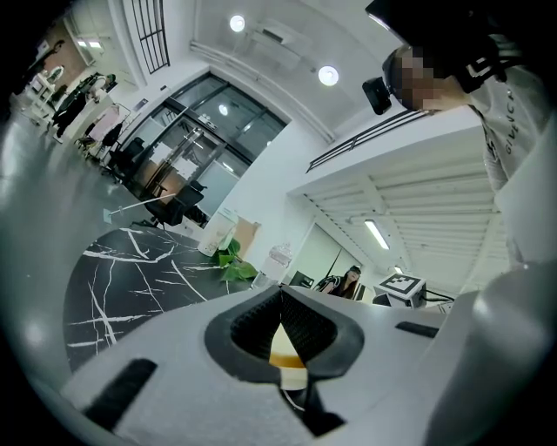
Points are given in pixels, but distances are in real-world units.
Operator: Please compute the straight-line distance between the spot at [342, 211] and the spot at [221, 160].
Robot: approximately 11.5 feet
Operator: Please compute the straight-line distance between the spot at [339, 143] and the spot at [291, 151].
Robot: approximately 4.7 feet
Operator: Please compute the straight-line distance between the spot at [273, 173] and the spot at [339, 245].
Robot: approximately 10.8 feet
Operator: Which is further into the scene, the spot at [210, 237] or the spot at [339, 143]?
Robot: the spot at [339, 143]
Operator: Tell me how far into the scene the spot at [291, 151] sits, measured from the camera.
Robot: approximately 11.6 feet
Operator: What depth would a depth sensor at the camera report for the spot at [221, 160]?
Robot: approximately 10.5 feet
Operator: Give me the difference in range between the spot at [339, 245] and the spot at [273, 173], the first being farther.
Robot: approximately 3.5 feet
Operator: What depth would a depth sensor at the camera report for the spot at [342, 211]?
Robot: approximately 10.8 feet
